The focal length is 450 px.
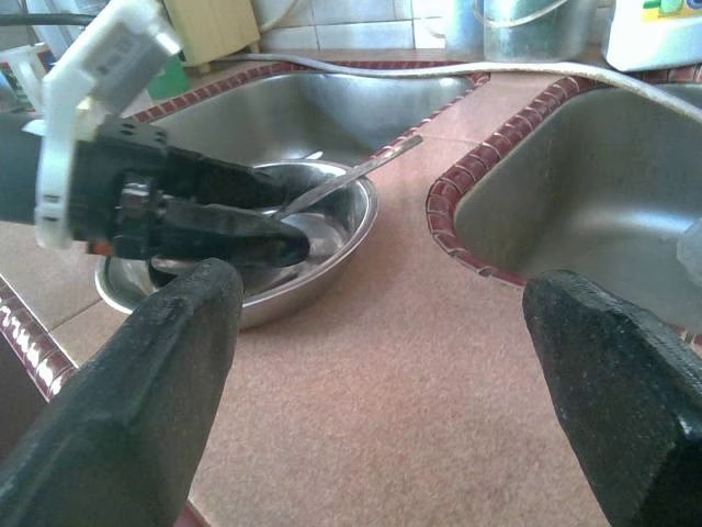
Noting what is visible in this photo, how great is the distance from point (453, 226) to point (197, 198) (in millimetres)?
141

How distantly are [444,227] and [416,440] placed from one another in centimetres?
12.8

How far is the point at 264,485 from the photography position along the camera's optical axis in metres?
0.142

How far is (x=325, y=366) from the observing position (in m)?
0.177

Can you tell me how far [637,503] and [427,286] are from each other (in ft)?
0.467

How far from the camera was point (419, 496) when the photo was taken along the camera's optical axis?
0.131 meters

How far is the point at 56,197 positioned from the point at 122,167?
2.7 cm

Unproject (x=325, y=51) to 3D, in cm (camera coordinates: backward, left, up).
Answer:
(-70.5, 3.9, 32.9)

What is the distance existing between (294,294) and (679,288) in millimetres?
367

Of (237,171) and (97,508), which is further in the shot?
(237,171)

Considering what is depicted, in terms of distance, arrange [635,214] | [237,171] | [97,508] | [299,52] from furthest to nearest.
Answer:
[299,52] > [635,214] > [237,171] > [97,508]

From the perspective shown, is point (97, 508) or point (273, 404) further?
point (273, 404)

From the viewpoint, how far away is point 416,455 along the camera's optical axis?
0.141 metres

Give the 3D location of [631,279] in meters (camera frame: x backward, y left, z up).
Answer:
(-0.397, -0.255, -0.020)

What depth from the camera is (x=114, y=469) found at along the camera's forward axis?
0.182ft

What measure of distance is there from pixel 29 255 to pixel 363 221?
26.0 centimetres

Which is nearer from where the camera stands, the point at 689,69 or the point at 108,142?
the point at 108,142

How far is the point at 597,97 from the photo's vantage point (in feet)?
1.304

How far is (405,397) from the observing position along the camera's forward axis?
158 millimetres

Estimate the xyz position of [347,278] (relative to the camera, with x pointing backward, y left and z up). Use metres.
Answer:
(-0.218, 0.001, -0.010)

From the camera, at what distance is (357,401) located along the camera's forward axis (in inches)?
6.35

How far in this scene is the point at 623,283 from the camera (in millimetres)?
394

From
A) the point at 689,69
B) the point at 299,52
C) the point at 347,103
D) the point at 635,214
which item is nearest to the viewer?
the point at 689,69
